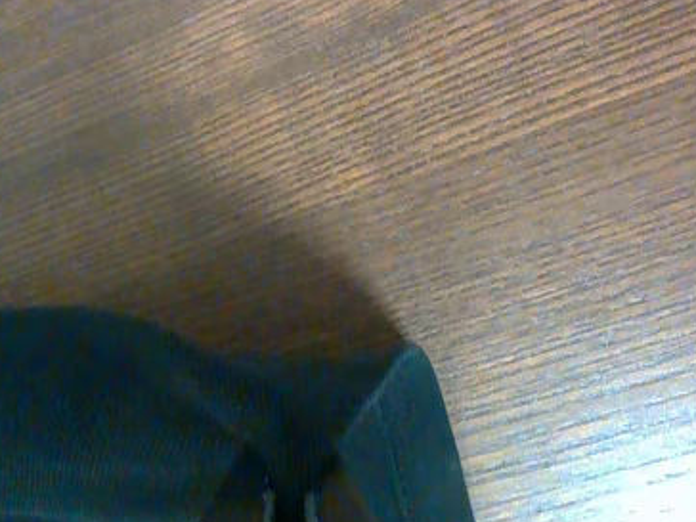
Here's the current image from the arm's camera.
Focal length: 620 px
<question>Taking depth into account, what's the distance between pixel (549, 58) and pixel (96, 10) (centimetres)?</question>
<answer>13.7 centimetres</answer>
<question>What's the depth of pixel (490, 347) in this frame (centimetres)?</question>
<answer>18.3 centimetres</answer>
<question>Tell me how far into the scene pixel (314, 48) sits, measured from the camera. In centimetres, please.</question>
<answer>18.3 centimetres</answer>
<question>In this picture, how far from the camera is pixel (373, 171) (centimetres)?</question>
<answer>18.3 centimetres</answer>
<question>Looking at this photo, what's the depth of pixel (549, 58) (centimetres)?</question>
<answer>18.0 centimetres</answer>
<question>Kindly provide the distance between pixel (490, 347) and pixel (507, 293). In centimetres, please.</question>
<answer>1.6 centimetres</answer>
